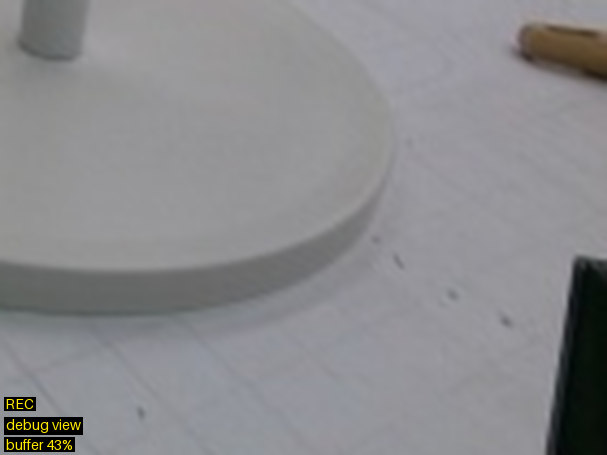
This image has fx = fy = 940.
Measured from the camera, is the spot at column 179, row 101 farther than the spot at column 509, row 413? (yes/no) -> Yes
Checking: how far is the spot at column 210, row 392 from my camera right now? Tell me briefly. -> Approximately 20.1 centimeters.
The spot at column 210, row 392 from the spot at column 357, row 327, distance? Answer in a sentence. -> They're about 4.9 centimeters apart.
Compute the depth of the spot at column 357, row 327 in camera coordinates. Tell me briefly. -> Roughly 23.6 centimeters from the viewpoint.
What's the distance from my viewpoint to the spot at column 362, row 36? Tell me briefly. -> 40.8 centimeters or so.
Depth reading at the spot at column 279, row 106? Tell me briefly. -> About 29.6 centimeters from the camera.
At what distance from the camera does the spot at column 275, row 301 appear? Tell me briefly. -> Looks like 23.4 centimeters.
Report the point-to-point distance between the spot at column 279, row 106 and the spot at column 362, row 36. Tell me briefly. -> ~12.3 centimeters
